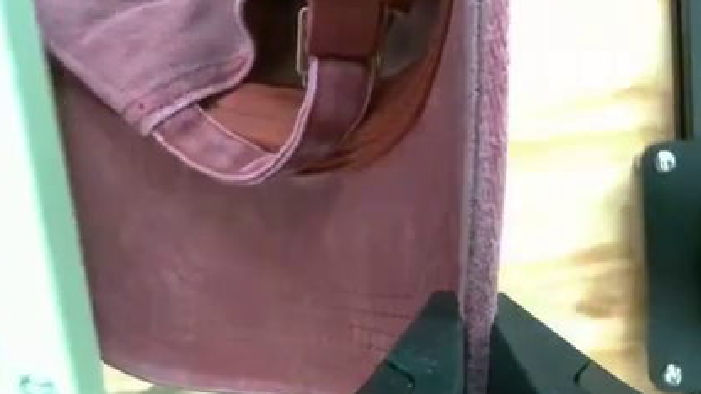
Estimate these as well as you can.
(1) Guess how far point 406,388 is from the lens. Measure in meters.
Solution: about 0.065 meters
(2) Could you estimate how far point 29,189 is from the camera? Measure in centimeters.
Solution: about 15.9 centimeters
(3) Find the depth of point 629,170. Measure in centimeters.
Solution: about 25.9 centimeters
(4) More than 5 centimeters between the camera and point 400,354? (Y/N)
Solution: Y
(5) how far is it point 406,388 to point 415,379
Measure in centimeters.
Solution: about 0.2 centimeters
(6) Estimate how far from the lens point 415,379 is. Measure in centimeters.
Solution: about 6.7 centimeters
